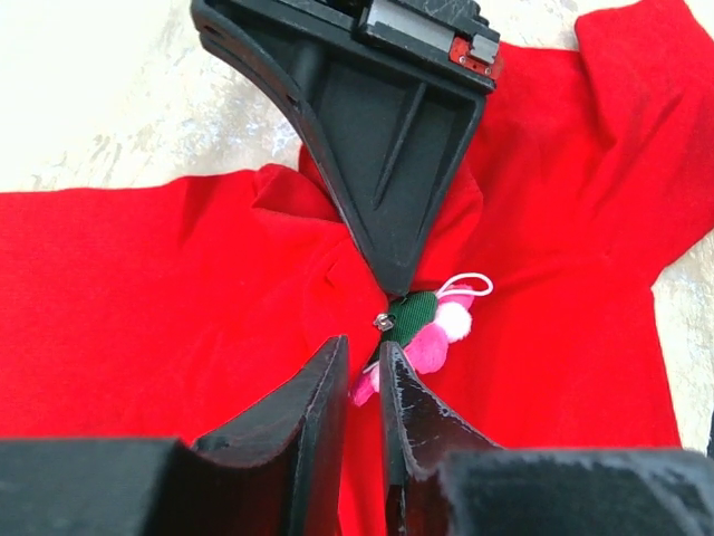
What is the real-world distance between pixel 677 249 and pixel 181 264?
0.289 meters

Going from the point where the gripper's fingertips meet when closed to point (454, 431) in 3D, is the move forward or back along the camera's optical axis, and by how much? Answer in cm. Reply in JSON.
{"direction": "back", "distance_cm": 7.0}

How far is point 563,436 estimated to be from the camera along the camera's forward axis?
0.793ft

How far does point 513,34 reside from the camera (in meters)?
0.330

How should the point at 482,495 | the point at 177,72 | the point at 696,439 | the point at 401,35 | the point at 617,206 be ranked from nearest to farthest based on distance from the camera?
1. the point at 482,495
2. the point at 401,35
3. the point at 696,439
4. the point at 617,206
5. the point at 177,72

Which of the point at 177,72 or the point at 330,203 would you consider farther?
the point at 177,72

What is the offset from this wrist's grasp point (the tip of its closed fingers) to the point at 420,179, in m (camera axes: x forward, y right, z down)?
(0.034, 0.022, -0.059)

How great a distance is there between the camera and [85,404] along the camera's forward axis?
25.3 cm

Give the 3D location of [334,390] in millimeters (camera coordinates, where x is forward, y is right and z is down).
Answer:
(108, -5, 27)

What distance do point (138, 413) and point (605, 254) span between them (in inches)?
10.63

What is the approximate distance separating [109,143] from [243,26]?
0.192 m

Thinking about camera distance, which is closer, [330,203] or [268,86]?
[268,86]

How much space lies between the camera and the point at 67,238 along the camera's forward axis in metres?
0.286

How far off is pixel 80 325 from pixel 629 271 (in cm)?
30.8

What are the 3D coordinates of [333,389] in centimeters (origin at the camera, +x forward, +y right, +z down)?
(10.8, -0.5, 2.7)

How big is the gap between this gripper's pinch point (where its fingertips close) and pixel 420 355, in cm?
3.5

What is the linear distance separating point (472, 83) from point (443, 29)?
2.0 centimetres

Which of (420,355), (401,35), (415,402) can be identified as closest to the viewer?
(415,402)

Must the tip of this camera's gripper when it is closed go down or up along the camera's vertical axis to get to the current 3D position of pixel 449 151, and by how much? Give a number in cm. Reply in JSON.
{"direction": "up", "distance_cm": 6.9}

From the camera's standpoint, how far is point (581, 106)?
11.94 inches

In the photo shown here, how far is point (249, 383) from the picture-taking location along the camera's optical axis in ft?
0.833

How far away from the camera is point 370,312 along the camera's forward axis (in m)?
0.187

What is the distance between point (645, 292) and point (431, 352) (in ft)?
0.541

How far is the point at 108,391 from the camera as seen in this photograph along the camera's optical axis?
0.838ft

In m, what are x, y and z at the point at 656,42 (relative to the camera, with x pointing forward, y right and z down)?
(0.314, 0.205, -0.154)

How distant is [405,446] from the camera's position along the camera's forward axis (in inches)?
2.78

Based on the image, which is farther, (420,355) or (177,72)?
(177,72)
